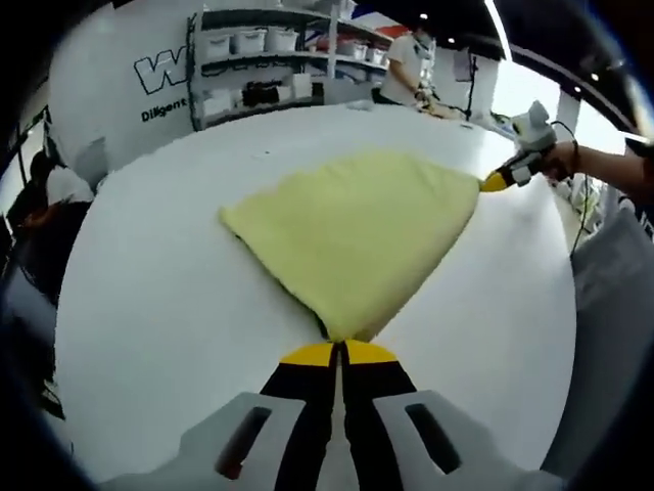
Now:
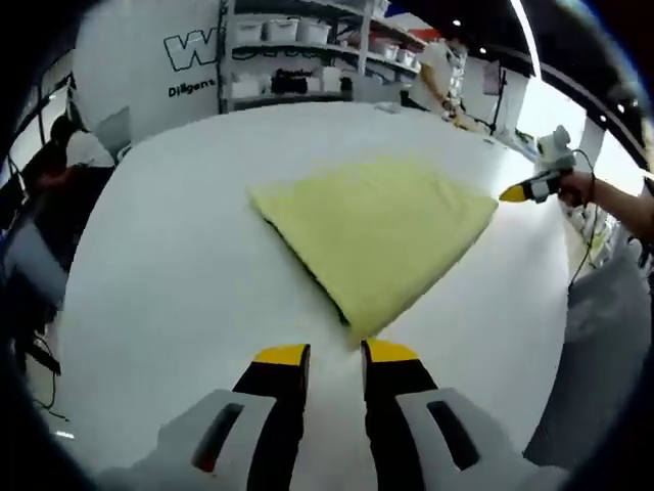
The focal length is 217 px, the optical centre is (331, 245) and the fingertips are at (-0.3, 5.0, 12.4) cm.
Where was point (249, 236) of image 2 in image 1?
[221, 254]
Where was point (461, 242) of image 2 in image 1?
[450, 228]
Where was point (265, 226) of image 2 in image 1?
[235, 242]
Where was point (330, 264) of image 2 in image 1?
[303, 271]
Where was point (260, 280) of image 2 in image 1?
[232, 300]
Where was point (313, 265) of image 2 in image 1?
[283, 275]
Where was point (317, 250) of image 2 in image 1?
[287, 258]
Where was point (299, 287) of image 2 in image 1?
[275, 300]
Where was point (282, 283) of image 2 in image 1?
[257, 298]
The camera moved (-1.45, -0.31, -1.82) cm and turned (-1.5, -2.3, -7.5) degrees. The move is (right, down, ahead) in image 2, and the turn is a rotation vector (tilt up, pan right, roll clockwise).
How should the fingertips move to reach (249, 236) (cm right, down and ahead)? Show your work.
Match in image 1: (221, 254)
Lens distortion: too large to triangulate
Estimated depth ≈ 21.8 cm
Right of the camera ≈ -8.7 cm
Down from the camera ≈ -0.9 cm
From the fingertips = (right, down, depth) - fingertips = (-8.7, -0.9, 21.8) - (-0.3, 5.0, 12.4) = (-8.4, -5.9, 9.4) cm
If I closed now, would that point be between the fingertips? no
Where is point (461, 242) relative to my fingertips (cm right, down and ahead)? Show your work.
Match in image 1: (450, 228)
Lens distortion: too large to triangulate
Estimated depth ≈ 24.1 cm
Right of the camera ≈ 16.5 cm
Down from the camera ≈ -0.3 cm
From the fingertips = (right, down, depth) - fingertips = (16.5, -0.3, 24.1) - (-0.3, 5.0, 12.4) = (16.8, -5.3, 11.7) cm
If I closed now, would that point be between the fingertips? no
